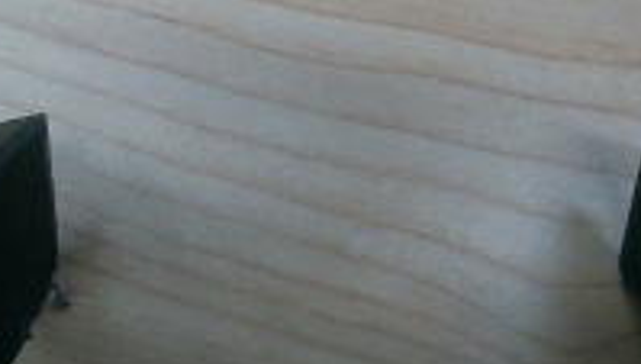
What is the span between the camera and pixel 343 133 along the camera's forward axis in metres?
0.113

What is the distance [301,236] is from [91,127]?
3.9 centimetres

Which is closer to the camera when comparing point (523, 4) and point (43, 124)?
point (43, 124)

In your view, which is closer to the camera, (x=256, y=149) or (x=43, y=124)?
(x=43, y=124)

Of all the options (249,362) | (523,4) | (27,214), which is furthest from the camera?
(523,4)

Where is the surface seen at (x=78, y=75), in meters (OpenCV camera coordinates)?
(-0.041, -0.018, 0.115)

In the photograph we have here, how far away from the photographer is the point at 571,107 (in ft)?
0.384

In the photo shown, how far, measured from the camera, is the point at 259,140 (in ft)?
0.368

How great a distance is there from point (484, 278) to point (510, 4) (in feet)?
0.162

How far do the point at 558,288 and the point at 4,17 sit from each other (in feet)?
0.332

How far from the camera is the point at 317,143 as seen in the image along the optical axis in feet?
0.369

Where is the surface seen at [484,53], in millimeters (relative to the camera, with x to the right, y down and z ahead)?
(28, -22, 120)

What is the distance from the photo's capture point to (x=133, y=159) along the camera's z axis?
11.0cm

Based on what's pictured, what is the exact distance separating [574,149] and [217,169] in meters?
0.057

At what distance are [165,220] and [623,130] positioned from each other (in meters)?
0.074

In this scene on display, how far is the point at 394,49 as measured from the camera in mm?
119

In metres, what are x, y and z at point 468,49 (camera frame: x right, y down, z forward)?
(0.025, -0.023, 0.120)

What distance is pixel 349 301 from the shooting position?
0.343ft

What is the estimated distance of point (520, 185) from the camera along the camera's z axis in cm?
11.2

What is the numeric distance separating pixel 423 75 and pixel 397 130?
1.1 cm

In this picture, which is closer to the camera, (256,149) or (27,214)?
(27,214)

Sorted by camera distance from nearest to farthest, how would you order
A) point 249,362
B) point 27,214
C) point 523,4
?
point 27,214, point 249,362, point 523,4

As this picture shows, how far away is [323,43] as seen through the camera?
4.69 inches
